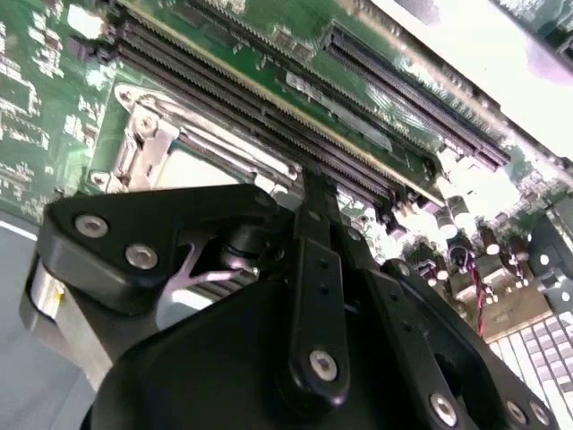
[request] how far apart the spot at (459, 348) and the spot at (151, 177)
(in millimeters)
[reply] ~146 mm
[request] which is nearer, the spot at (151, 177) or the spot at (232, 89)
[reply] the spot at (232, 89)
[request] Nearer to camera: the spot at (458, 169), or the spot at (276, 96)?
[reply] the spot at (276, 96)
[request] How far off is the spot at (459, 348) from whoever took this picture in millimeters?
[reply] ~92 mm
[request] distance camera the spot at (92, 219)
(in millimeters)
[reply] ~74 mm
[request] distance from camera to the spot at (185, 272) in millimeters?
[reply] ~95 mm
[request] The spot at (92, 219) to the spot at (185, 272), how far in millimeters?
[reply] ~29 mm
